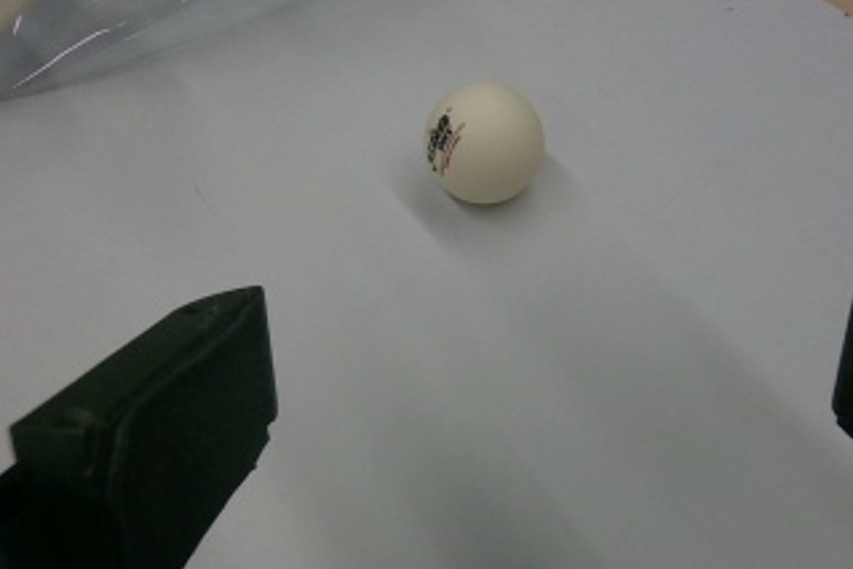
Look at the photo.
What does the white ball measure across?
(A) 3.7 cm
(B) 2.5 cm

A

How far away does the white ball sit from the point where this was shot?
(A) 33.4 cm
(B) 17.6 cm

B

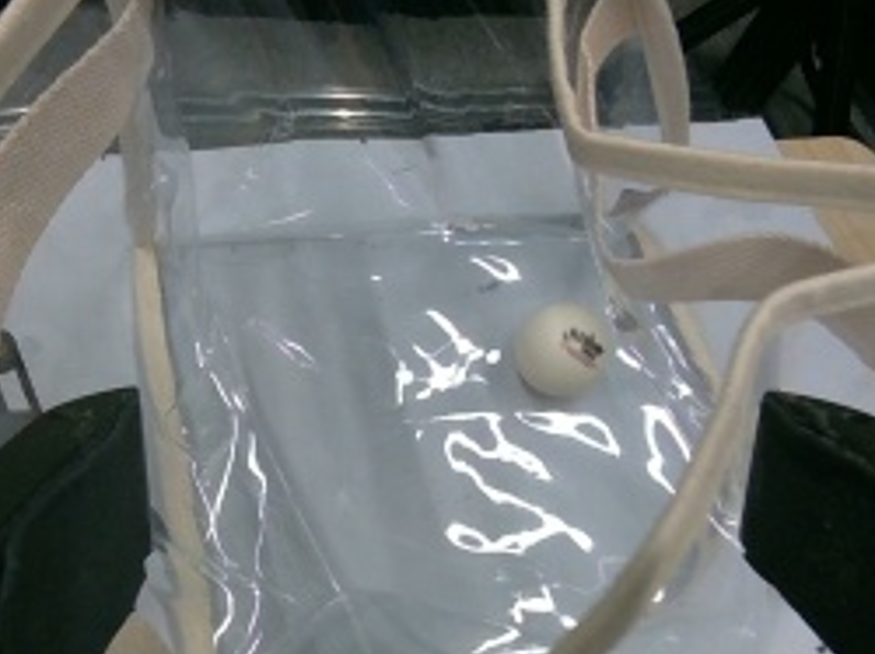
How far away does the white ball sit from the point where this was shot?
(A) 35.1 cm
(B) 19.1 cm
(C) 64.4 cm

A

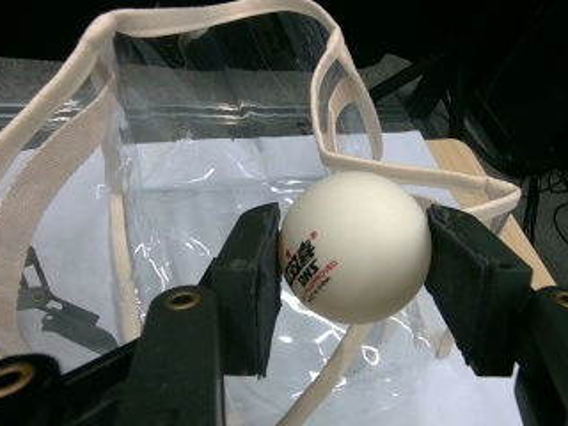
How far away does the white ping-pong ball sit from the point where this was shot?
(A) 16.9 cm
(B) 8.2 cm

B

